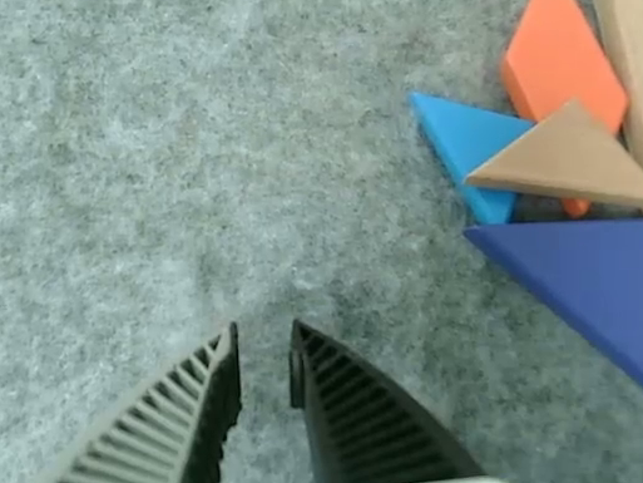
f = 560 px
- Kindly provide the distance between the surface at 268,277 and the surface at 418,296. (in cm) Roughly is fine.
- Somewhere around 4 centimetres.
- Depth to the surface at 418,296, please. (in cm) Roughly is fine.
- Somewhere near 15 centimetres.
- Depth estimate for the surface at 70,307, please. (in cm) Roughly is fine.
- Depth: 15 centimetres.
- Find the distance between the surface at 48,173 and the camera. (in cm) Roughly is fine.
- Roughly 16 centimetres from the viewpoint.
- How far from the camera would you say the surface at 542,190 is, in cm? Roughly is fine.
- Depth: 15 centimetres.
